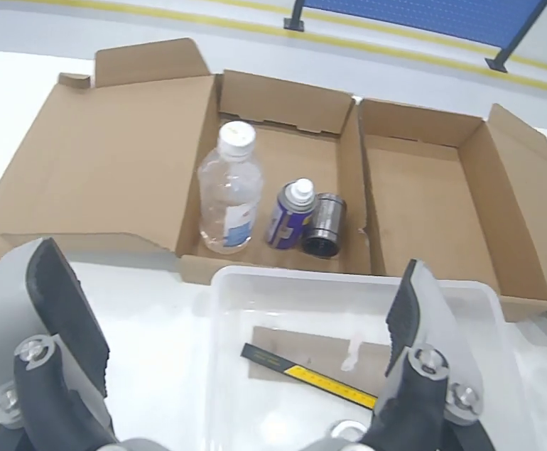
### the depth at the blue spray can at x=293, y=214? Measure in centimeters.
~38.6 centimeters.

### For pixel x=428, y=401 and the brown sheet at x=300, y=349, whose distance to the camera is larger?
The brown sheet at x=300, y=349.

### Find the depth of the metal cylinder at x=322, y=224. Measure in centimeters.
~43.3 centimeters.

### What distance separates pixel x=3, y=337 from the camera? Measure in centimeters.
~8.1 centimeters.

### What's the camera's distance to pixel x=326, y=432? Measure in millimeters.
~352 millimeters.

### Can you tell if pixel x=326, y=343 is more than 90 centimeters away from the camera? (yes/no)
No.

